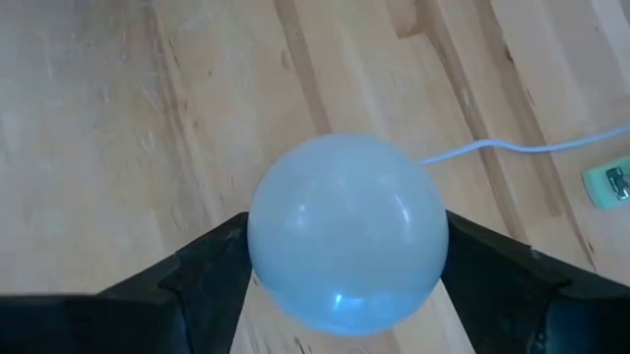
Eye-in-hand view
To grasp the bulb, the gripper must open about 57mm.
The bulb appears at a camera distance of 84mm.
